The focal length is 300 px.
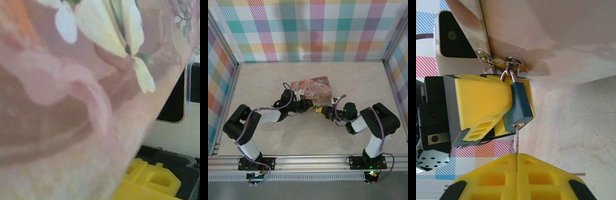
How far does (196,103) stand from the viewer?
0.176m

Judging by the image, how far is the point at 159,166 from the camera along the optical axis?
0.533 feet

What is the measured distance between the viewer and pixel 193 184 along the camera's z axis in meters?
0.151

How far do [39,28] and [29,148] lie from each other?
0.022 metres

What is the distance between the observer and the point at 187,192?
14.4cm

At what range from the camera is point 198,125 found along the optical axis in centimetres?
18.1

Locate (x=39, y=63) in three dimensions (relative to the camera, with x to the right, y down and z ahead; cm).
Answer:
(-1.1, -0.7, 5.3)

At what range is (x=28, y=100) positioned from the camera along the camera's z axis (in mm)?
51

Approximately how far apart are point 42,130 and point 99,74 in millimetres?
19

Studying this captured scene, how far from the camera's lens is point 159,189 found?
0.145 meters

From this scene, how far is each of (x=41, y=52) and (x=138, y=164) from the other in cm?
12.2

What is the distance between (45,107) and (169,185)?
11.2cm

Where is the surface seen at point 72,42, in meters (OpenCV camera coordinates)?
(-0.006, -0.012, 0.059)

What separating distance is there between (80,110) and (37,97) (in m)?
0.010

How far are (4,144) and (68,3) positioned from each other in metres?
0.030

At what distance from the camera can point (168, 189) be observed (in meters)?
0.146

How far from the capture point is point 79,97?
59 millimetres

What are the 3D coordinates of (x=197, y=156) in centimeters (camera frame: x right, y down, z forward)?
(5.8, 3.3, 19.1)
